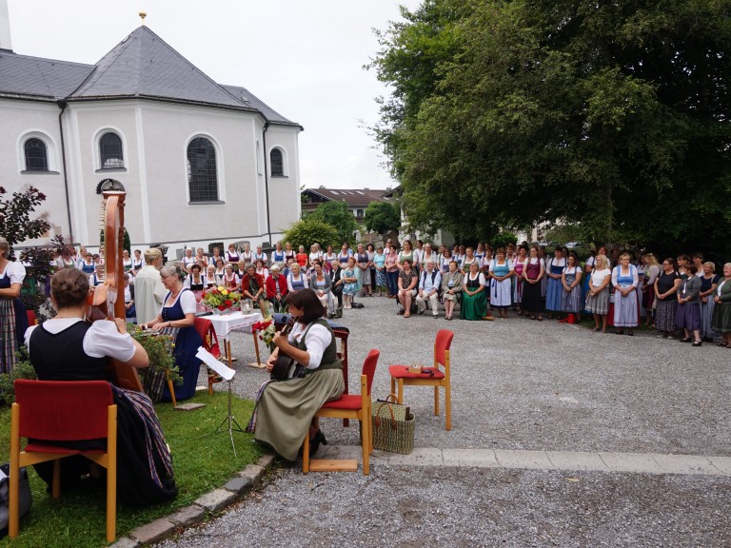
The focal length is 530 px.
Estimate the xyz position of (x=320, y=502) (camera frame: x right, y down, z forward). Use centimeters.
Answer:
(-38, 190, 436)

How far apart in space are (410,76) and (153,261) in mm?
16453

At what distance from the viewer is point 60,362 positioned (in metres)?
3.44

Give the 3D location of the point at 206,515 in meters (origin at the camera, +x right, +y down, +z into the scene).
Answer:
(-1.23, 1.86, 4.05)

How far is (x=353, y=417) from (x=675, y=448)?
11.4ft

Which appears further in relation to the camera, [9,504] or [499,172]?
[499,172]

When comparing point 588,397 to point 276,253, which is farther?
point 276,253

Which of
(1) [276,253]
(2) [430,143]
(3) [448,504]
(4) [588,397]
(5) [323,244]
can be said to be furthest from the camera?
(5) [323,244]

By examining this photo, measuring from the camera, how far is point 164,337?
613 centimetres

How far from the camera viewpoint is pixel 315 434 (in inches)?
206

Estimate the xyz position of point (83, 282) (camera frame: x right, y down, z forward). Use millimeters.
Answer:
(-1890, 54, 3521)

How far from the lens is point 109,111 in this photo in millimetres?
25875

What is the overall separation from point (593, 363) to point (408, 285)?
233 inches

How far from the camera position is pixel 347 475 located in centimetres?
488

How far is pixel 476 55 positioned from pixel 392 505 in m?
12.2

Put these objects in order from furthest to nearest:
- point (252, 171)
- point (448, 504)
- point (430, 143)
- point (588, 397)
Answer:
1. point (252, 171)
2. point (430, 143)
3. point (588, 397)
4. point (448, 504)

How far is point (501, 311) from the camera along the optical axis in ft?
46.4

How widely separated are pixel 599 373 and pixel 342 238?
1062 inches

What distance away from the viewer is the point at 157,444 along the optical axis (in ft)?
12.8

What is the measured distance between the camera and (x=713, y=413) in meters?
6.61

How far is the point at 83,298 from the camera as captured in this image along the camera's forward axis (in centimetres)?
350

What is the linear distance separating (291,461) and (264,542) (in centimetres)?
129

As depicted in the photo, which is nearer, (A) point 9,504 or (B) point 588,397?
(A) point 9,504
